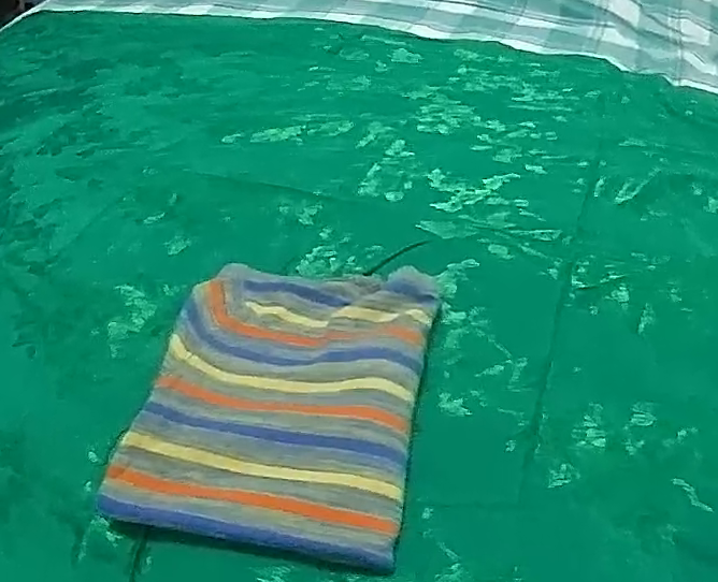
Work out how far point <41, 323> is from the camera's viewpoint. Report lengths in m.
Approximately 0.551 m
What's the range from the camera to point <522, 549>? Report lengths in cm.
Approximately 38.1 cm
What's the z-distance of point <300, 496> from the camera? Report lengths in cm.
Approximately 39.8 cm
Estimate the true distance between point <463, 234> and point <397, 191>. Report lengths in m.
Approximately 0.100 m
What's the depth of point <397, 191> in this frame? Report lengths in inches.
Approximately 27.5 in
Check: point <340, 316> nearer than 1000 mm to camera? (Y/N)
Y
